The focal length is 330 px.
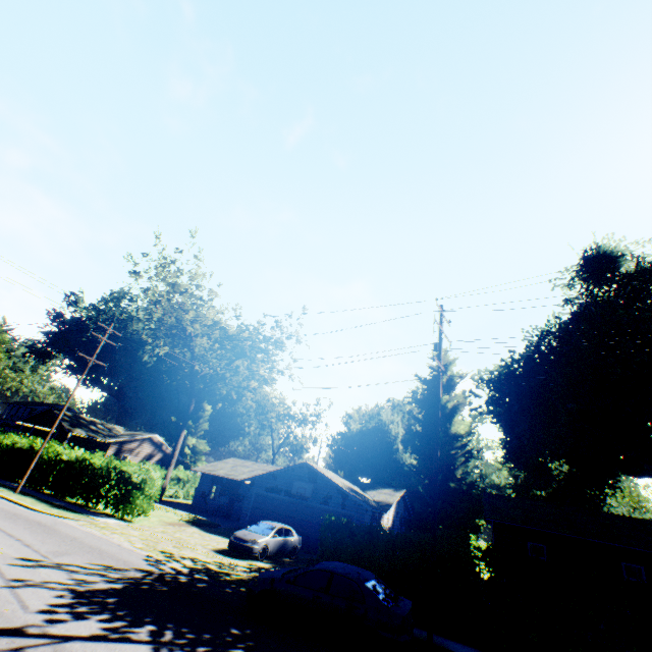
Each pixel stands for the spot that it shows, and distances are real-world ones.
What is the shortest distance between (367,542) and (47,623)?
10568 millimetres

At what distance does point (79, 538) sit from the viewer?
528 inches

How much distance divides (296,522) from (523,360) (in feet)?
86.8

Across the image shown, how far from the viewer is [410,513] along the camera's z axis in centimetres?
3512

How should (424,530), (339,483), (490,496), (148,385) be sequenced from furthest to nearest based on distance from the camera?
(148,385)
(424,530)
(490,496)
(339,483)

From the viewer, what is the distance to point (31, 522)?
14.3 metres

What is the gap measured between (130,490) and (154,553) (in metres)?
7.42

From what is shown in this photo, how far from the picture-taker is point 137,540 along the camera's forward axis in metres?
15.0

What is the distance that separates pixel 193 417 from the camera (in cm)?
6253

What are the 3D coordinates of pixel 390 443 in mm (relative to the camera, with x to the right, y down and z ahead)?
(11199, 20370, 56438)

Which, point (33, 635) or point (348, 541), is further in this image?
point (348, 541)

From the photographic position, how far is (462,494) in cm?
3581

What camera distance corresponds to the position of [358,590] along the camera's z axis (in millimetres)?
9031

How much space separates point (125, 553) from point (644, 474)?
4058 cm

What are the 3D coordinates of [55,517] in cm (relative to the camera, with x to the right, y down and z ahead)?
(-1347, 951, 1623)

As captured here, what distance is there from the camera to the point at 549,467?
3453 cm

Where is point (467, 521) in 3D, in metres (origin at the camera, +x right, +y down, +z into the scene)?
(14.90, 20.61, 34.44)

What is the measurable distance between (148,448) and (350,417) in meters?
40.8

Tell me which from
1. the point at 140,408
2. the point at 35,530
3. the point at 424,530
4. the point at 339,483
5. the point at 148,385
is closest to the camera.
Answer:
the point at 35,530

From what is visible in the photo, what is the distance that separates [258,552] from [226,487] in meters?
19.1

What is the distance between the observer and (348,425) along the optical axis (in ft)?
217

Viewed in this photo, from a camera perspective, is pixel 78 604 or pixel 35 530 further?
pixel 35 530

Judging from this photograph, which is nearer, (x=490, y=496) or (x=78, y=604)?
(x=78, y=604)
